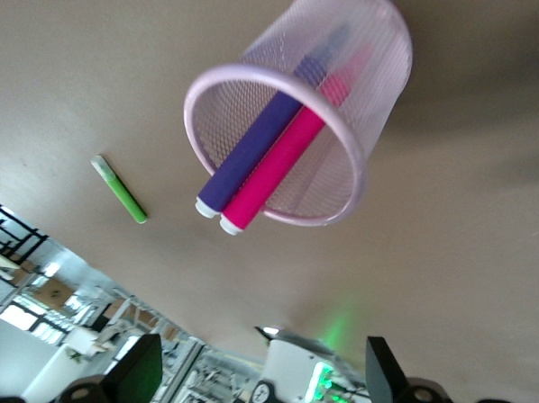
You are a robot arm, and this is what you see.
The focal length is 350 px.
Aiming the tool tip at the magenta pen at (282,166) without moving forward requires 0.007 metres right and 0.082 metres up.
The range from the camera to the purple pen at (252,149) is 0.146 metres.
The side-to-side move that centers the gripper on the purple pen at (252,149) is 0.005 metres left.
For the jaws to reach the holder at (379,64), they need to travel 0.051 metres right, 0.129 metres up and 0.007 metres forward.
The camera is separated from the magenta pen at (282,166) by 0.147 metres.
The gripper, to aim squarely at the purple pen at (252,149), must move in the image up.
